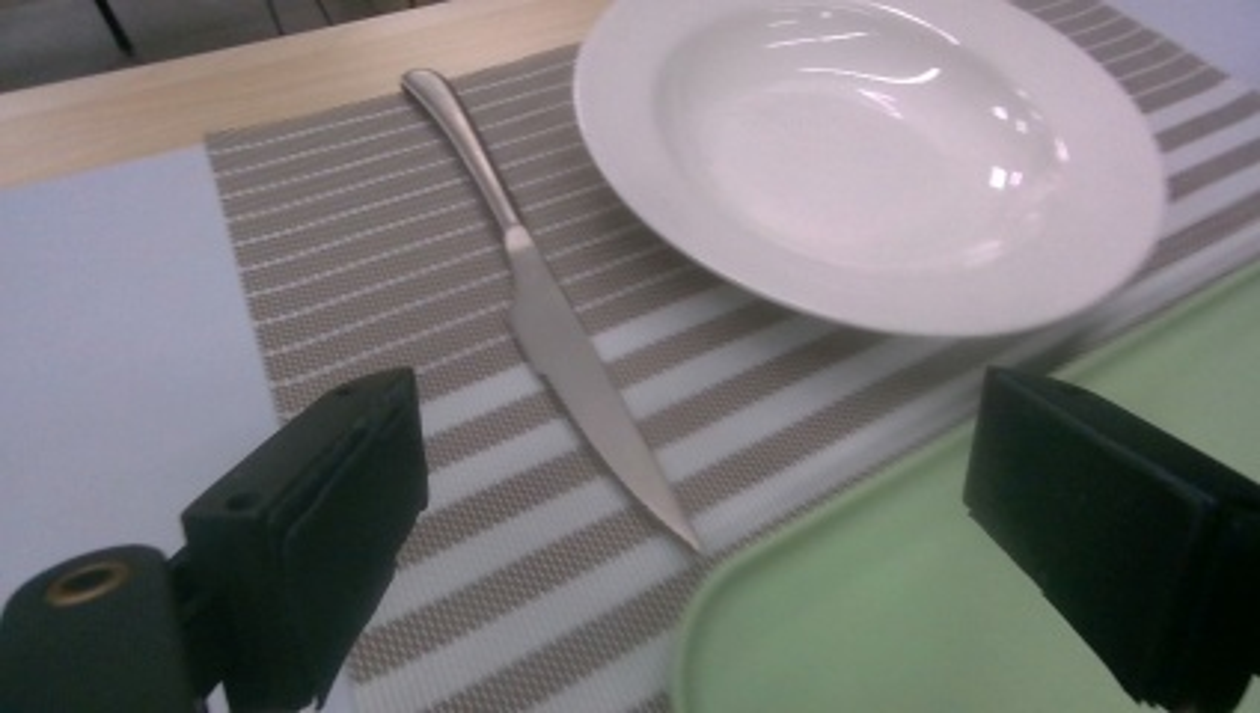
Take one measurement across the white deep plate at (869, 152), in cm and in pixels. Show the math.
Physical size: about 19.9 cm
Opposite edges: (598, 167), (1163, 167)
Size in the image = 1163 - 598 = 565 px
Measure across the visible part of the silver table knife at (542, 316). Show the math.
Physical size: about 2.0 cm
Opposite edges: (514, 332), (566, 304)
Size in the image = sqrt((566 - 514)^2 + (332 - 304)^2) = 59 px
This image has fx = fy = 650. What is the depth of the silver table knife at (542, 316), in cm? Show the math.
Depth = focal length * physical size / size in the image = 650 * 2.0 / 59 = 22.0 cm
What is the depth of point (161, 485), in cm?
17.6
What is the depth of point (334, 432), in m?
0.07
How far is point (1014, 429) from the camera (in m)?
0.08
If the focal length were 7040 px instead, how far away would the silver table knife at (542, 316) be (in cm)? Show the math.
Depth = focal length * physical size / size in the image = 7040 * 2.0 / 59 = 238.6 cm
